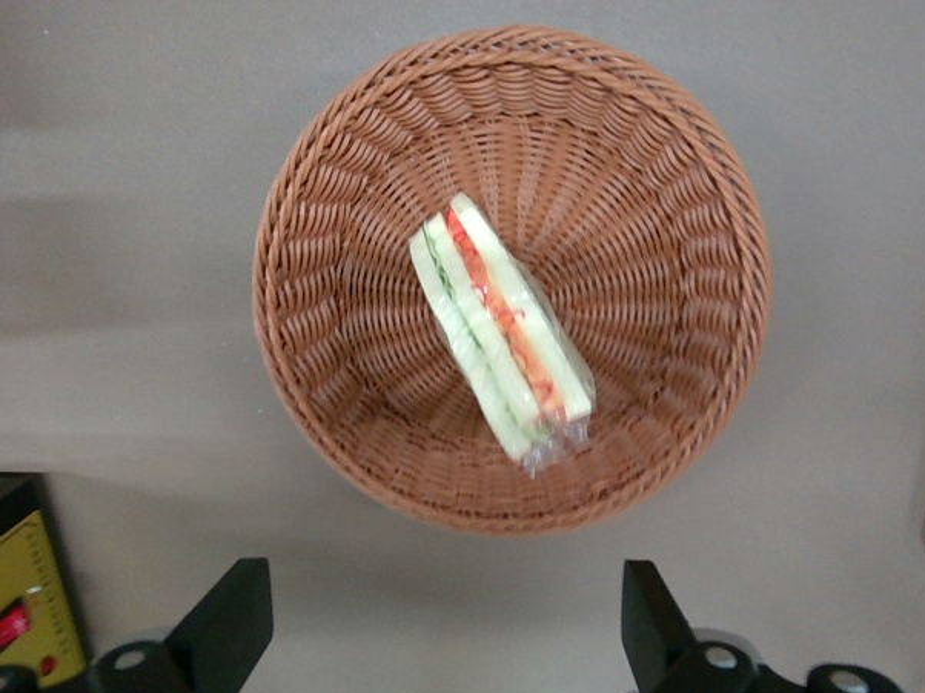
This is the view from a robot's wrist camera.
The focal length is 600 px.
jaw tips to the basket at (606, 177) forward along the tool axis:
21.2 cm
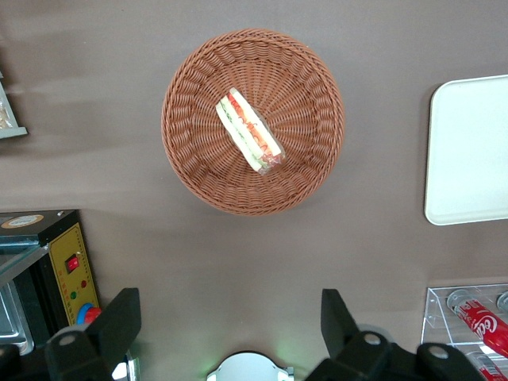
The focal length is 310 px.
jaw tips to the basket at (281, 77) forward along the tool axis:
37.8 cm
